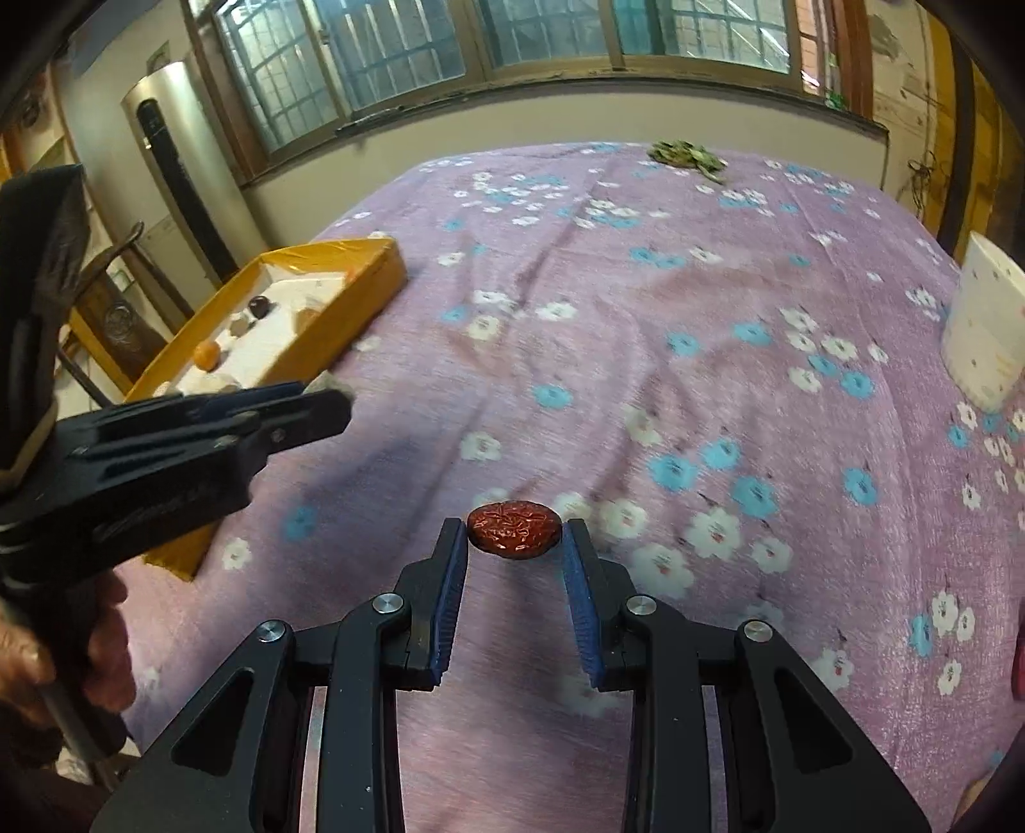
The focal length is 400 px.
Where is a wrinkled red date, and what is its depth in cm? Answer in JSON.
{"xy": [512, 530], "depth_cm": 11.8}
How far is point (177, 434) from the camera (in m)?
0.083
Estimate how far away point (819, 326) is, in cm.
19.6
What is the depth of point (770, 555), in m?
0.130
